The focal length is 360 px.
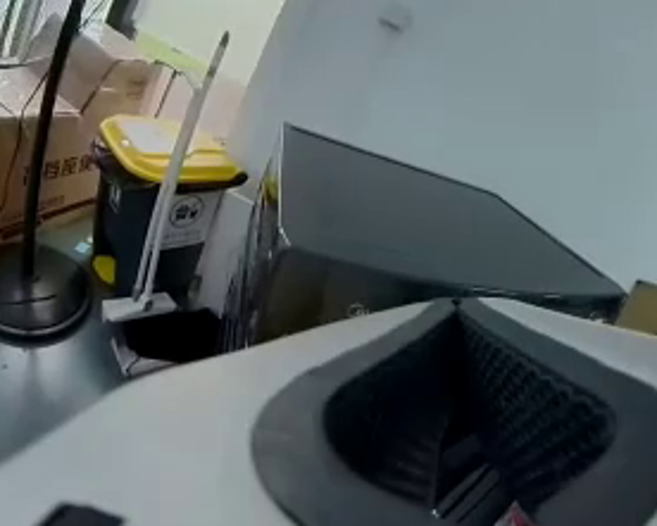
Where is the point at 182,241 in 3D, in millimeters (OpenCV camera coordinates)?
(-495, -53, 1281)

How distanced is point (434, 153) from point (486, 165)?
0.645 feet

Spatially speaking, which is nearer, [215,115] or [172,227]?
[172,227]

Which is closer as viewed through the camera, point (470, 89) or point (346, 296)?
point (346, 296)

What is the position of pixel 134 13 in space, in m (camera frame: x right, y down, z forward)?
(-1.100, -1.148, 1.559)

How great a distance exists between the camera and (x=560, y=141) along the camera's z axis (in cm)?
104.3

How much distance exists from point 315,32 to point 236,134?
1.572 ft

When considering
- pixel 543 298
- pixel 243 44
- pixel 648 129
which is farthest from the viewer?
pixel 243 44

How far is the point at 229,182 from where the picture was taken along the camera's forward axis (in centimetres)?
122.6

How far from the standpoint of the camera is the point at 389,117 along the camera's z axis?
116.2 centimetres

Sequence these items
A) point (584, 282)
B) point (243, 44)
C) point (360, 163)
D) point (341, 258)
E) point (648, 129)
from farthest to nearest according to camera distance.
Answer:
point (243, 44), point (648, 129), point (360, 163), point (584, 282), point (341, 258)

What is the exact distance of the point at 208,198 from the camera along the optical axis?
4.051 feet

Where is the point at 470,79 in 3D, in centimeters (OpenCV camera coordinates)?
(46.1, -60.4, 103.1)

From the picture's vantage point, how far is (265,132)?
4.236 feet

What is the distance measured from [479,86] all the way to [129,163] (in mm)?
1127

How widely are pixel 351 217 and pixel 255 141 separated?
971 millimetres

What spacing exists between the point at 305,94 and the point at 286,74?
99mm

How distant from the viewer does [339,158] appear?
0.709m

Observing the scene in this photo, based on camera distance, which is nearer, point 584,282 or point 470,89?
point 584,282

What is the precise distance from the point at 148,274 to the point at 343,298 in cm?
92.5

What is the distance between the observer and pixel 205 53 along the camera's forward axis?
1555mm

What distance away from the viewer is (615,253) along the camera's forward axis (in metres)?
1.183

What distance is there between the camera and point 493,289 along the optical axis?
0.420m
